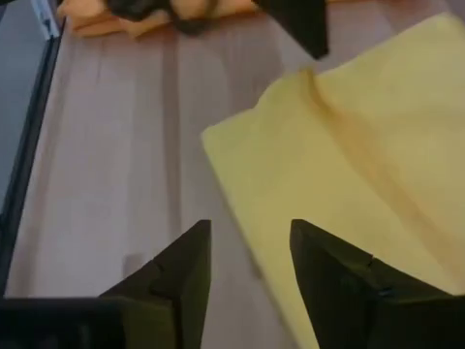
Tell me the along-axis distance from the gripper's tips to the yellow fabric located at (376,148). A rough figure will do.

around 10 centimeters

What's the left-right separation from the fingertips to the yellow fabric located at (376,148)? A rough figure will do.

right by 9 centimeters

